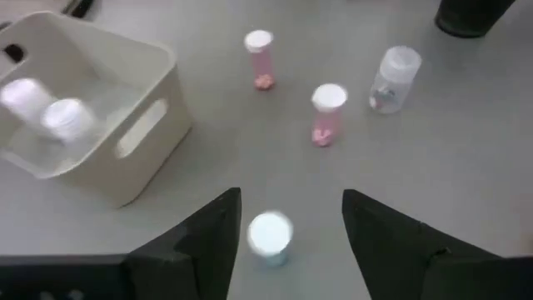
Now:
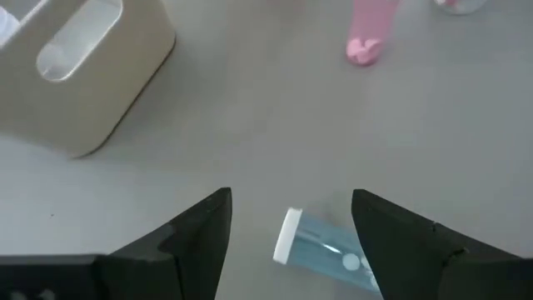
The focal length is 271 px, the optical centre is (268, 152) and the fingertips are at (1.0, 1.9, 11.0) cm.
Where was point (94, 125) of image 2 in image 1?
[134, 184]
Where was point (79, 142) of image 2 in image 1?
[120, 194]
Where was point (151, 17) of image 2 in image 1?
[181, 111]
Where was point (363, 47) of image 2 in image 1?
[322, 135]
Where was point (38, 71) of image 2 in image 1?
[114, 152]
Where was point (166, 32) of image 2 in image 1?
[188, 119]
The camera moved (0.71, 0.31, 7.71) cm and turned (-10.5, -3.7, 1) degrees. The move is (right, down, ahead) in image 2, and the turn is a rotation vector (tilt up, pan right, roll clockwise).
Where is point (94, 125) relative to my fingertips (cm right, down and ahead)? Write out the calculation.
Same point in image 1: (134, 184)
Lens distortion: small
Corrected for the turn = (134, 184) rotated by (10.5, 3.7, -1) degrees = (156, 136)
Parallax in x = 156 - 94 = 62 px
Pixels from centre = 156 - 268 = -112 px
Depth = (focal length × move right - pixels from centre × move ahead) / parallax = (271 × 0.71 - (-112) × 7.71) / 62 = (192.41 - (-863.52)) / 62 = 1055.93 / 62 = 17.0 cm
Right of the camera = (x - centre x) × depth / focal length = (94 - 268) × 17.0 / 271 = -10.9 cm
Down from the camera = (y - centre y) × depth / focal length = (125 - 152) × 17.0 / 271 = -1.7 cm
From the fingertips = (right, down, depth) - fingertips = (-10.9, -1.7, 17.0) - (1.0, 1.9, 11.0) = (-11.9, -3.6, 6.0) cm
Between the fingers? no
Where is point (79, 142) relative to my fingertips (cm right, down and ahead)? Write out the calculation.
Same point in image 1: (120, 194)
Lens distortion: small
Corrected for the turn = (120, 194) rotated by (10.5, 3.7, -1) degrees = (144, 146)
Parallax in x = 144 - 79 = 65 px
Pixels from centre = 144 - 268 = -124 px
Depth = (focal length × move right - pixels from centre × move ahead) / parallax = (271 × 0.71 - (-124) × 7.71) / 65 = (192.41 - (-956.04)) / 65 = 1148.45 / 65 = 17.7 cm
Right of the camera ≈ -12.5 cm
Down from the camera ≈ -0.6 cm
From the fingertips = (right, down, depth) - fingertips = (-12.5, -0.6, 17.7) - (1.0, 1.9, 11.0) = (-13.5, -2.5, 6.7) cm
Between the fingers? no
